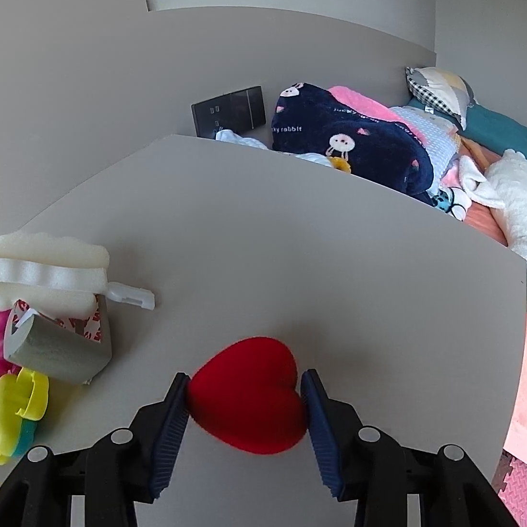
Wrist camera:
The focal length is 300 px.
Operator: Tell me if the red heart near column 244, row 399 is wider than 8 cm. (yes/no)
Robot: No
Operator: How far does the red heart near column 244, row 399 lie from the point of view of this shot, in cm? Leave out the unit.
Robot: 10.3
